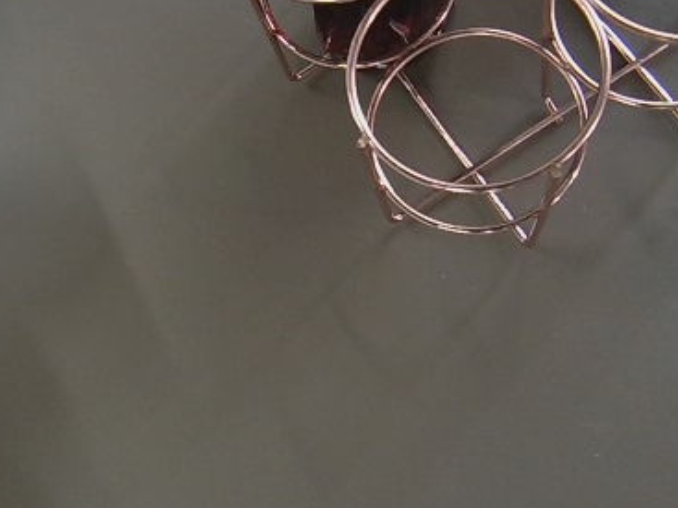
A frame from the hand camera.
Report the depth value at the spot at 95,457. about 400 millimeters
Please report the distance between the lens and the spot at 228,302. about 407 millimeters
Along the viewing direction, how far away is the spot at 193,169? about 424 millimeters
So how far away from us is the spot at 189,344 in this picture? about 405 millimeters
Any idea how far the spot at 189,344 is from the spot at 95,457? about 69 millimeters
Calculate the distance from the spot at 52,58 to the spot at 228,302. about 168 millimeters
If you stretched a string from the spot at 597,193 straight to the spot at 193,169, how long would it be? about 191 millimeters
